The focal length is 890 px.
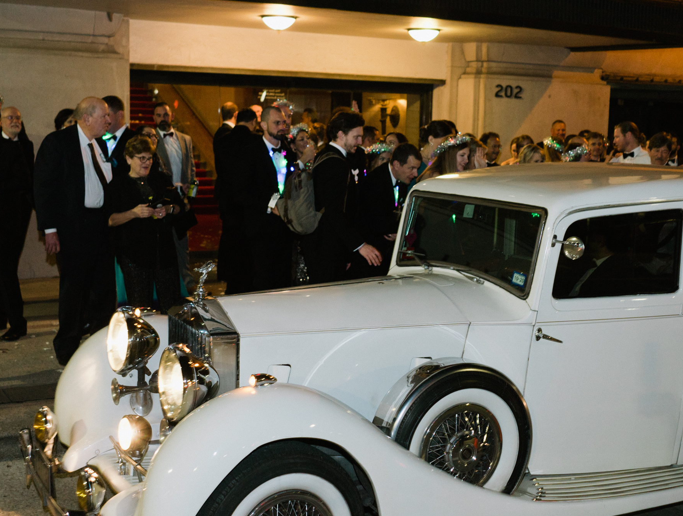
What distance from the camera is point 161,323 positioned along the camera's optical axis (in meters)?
4.53

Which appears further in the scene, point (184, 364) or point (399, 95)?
point (399, 95)

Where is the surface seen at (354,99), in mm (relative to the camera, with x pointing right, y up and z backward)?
(194, 2400, -13596)

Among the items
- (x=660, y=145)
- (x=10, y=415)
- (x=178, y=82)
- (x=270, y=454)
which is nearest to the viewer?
(x=270, y=454)

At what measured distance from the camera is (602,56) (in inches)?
583

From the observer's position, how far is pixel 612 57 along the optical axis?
49.8ft

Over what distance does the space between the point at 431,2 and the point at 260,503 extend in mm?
8406

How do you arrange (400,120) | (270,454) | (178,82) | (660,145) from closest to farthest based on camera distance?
(270,454) < (660,145) < (178,82) < (400,120)

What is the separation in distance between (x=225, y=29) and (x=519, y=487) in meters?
9.30

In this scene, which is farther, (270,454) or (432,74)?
(432,74)

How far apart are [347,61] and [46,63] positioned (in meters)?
4.33

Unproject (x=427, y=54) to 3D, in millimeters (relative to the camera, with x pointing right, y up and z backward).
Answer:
(1326, 3116, -13721)

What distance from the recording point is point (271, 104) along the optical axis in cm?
800

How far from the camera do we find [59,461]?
4.13 metres

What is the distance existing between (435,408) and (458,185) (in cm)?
147

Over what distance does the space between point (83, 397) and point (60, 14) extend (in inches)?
291

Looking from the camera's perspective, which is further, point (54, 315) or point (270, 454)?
point (54, 315)

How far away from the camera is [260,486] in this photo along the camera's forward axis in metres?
3.30

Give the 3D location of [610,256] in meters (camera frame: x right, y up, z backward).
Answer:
(1.29, 0.01, -4.21)

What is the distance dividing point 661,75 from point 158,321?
1361cm

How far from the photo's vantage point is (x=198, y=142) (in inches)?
560

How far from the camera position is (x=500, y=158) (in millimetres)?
14514

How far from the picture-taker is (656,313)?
4208 mm
